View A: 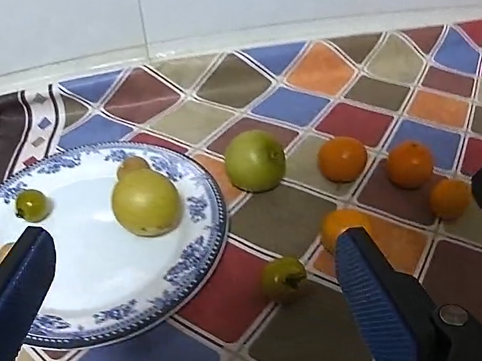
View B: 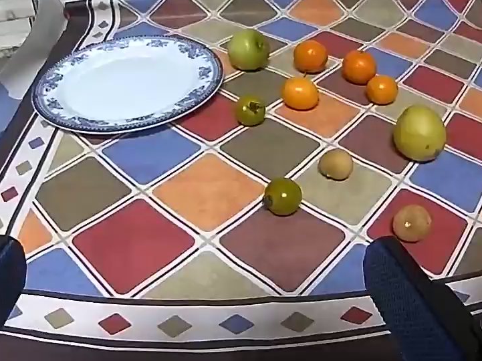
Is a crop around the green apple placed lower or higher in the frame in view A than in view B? Lower
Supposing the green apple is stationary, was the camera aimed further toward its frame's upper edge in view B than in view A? No
